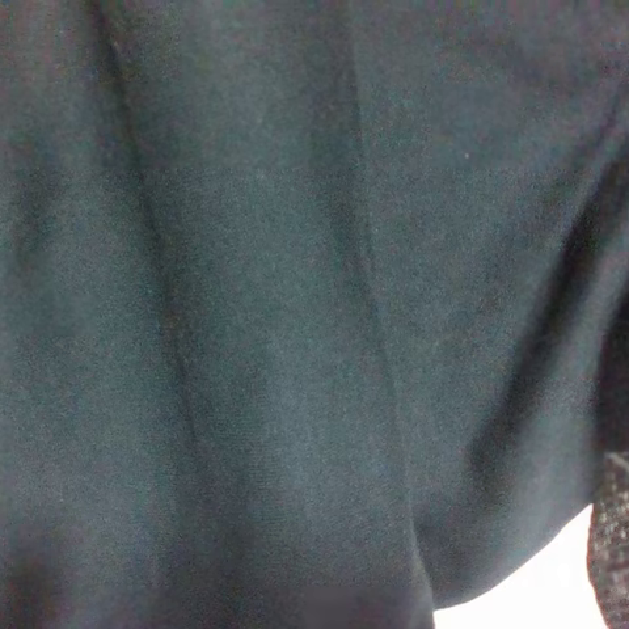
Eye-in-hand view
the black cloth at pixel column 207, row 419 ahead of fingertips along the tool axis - 6.3 cm
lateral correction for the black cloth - 1.4 cm to the left
